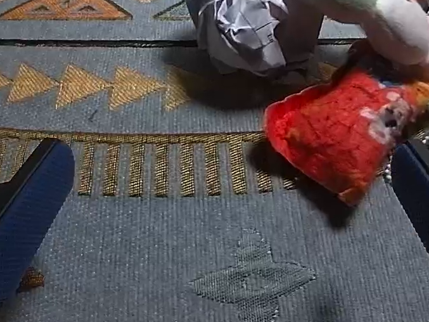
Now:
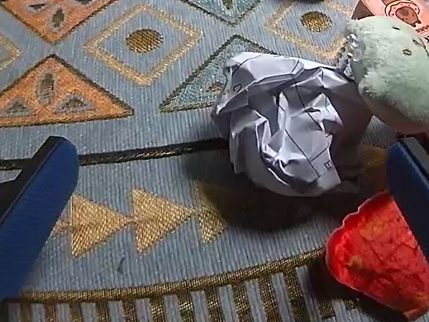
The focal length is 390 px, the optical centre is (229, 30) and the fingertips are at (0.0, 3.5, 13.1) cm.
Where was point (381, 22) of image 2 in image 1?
out of view
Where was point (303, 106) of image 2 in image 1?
out of view
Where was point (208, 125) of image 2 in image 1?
[190, 31]
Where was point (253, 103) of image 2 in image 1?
out of view
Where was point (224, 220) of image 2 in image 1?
[187, 96]
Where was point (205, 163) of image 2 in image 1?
[181, 55]
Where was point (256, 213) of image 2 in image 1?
[216, 95]
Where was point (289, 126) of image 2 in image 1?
[243, 9]
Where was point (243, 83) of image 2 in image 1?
out of view
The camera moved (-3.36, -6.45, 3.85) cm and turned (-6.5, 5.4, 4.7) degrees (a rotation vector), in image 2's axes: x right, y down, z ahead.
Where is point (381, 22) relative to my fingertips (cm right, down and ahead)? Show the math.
Match in image 1: out of view, so can't triangulate
Estimated depth ~ 14.2 cm
Right of the camera ~ 5.9 cm
Down from the camera ~ -0.3 cm
From the fingertips = (right, down, depth) - fingertips = (5.9, -0.3, 14.2) - (0.0, 3.5, 13.1) = (5.9, -3.8, 1.1) cm
Between the fingers? no
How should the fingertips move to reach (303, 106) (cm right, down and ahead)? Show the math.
Match in image 1: out of view, so can't triangulate
Estimated depth ~ 13.7 cm
Right of the camera ~ 2.7 cm
Down from the camera ~ 2.8 cm
From the fingertips = (right, down, depth) - fingertips = (2.7, 2.8, 13.7) - (0.0, 3.5, 13.1) = (2.7, -0.7, 0.6) cm
Between the fingers? maybe
